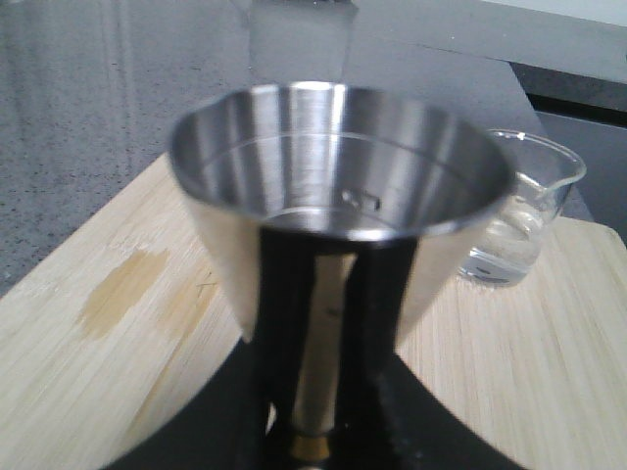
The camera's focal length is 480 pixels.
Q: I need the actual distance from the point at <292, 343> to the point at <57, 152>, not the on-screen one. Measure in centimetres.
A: The straight-line distance between the point at <292, 343> and the point at <57, 152> is 30.2 cm.
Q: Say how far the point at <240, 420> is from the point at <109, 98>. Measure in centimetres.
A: The distance from the point at <240, 420> to the point at <109, 98> is 38.5 cm.
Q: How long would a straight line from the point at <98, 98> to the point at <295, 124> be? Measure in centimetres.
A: The estimated distance from the point at <295, 124> to the point at <98, 98> is 34.0 cm.
